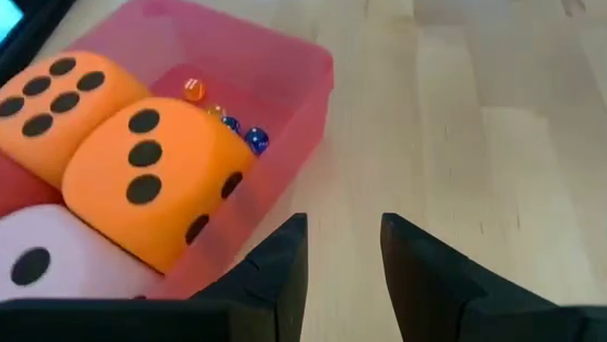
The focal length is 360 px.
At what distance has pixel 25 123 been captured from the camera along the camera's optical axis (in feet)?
0.66

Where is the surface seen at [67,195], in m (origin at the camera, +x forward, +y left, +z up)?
(0.178, 0.119, -0.012)

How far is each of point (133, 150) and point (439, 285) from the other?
0.17 meters

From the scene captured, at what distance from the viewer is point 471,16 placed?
0.34 meters

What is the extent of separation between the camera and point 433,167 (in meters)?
0.26

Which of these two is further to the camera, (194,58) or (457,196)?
(194,58)

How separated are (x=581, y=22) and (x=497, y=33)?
0.262 ft

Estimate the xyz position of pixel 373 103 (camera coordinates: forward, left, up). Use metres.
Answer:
(0.293, -0.058, 0.056)

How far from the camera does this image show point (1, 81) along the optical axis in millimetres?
337

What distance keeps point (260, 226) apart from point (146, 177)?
0.09m

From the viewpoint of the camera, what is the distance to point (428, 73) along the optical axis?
1.002 ft

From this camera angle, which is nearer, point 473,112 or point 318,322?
point 318,322

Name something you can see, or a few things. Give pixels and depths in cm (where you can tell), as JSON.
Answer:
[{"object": "tray wall", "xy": [282, 130]}, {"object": "orange dice", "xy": [48, 104], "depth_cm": 20.6}]

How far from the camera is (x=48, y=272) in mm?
156

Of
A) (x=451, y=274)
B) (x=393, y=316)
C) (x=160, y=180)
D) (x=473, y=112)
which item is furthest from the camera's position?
(x=473, y=112)

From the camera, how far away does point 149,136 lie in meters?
0.19

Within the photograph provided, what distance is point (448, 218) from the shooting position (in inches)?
9.34

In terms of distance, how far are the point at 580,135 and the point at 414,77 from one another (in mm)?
132
